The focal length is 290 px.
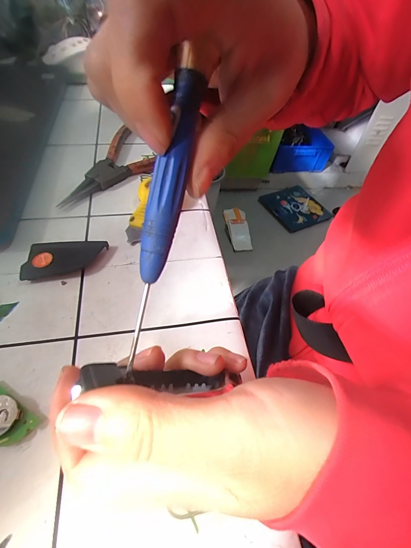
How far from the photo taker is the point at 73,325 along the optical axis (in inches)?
7.09

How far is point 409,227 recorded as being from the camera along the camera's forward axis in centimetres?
14.9

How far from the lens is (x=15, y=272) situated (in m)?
0.201

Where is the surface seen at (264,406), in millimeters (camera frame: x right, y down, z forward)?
(17, 38, 81)

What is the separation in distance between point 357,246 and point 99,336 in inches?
6.83

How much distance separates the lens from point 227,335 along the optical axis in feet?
0.604

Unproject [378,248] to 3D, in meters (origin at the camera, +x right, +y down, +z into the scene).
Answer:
(0.099, -0.015, 0.164)

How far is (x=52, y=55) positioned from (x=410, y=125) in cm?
44.4

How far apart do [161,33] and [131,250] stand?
0.526 ft

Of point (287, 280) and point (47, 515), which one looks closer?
point (47, 515)

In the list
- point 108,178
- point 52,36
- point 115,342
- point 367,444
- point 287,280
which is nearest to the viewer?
point 367,444

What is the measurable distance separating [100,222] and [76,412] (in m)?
0.184

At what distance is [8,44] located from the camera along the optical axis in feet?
1.358

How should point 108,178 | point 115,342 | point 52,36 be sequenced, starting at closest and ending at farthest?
point 115,342 < point 108,178 < point 52,36

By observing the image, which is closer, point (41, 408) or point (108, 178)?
point (41, 408)

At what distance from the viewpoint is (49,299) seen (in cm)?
19.0

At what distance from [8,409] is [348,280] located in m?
0.202

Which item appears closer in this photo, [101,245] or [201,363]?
[201,363]

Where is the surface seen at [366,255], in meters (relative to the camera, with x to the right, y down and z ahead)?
(0.097, -0.011, 0.174)

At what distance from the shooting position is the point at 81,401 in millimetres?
85

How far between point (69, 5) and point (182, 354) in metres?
0.567

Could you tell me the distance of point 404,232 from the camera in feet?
0.494

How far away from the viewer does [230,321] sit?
19.1 cm
